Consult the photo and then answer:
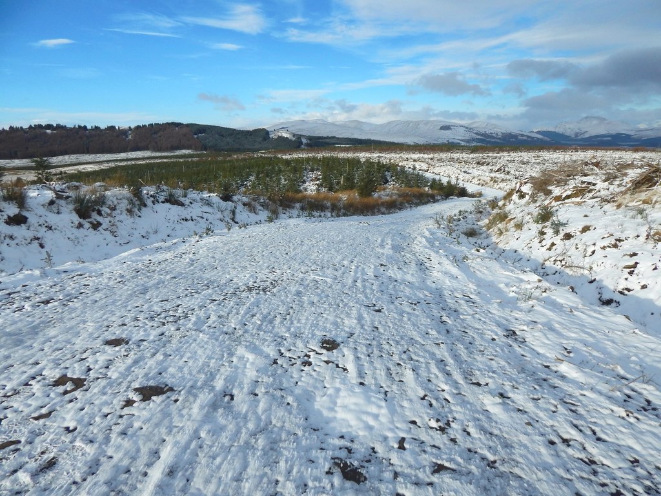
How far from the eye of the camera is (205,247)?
812 centimetres

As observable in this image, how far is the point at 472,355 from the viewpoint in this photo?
11.0 feet

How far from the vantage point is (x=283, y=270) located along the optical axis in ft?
20.1

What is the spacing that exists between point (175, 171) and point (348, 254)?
35.6 metres

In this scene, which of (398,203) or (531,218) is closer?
(531,218)

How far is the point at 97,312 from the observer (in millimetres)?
4148

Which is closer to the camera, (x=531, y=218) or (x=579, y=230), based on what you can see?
(x=579, y=230)

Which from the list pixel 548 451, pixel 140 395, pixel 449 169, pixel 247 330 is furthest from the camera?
pixel 449 169

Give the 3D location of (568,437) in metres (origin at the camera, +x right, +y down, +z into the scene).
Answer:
(1.71, 1.36, 2.30)

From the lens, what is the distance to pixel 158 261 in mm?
6645

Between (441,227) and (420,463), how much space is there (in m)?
10.4

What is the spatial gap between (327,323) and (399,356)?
103 cm

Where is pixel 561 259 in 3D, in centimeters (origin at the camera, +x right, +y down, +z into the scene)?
(439, 23, 609)

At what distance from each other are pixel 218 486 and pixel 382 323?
98.9 inches

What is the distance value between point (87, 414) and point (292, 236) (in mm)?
7389

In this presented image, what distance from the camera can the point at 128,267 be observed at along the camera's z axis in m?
6.17

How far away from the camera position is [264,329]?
3.82m

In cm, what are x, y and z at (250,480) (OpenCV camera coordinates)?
(-50, 145, 200)

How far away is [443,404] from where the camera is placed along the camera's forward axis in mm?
2660

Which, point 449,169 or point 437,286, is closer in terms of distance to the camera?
point 437,286

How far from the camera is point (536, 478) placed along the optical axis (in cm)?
202

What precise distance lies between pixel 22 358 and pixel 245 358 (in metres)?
2.14

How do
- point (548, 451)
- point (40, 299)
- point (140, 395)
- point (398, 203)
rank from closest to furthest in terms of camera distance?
point (548, 451), point (140, 395), point (40, 299), point (398, 203)
